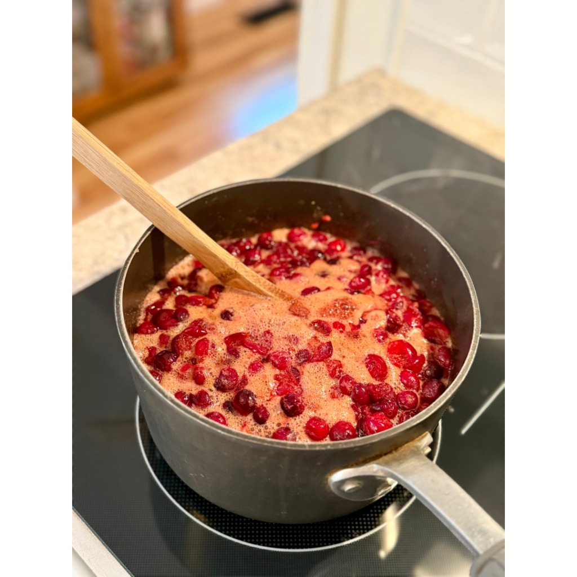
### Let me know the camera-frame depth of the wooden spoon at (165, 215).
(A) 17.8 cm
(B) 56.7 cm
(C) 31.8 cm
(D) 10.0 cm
(B) 56.7 cm

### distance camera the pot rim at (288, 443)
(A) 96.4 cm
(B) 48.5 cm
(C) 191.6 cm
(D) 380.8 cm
(B) 48.5 cm

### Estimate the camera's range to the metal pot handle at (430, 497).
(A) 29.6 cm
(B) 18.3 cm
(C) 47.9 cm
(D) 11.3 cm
(C) 47.9 cm

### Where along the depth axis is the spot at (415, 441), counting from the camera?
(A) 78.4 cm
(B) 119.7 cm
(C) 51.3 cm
(C) 51.3 cm

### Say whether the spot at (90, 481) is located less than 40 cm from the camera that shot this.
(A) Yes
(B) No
(B) No

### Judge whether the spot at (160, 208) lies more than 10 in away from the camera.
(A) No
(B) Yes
(B) Yes

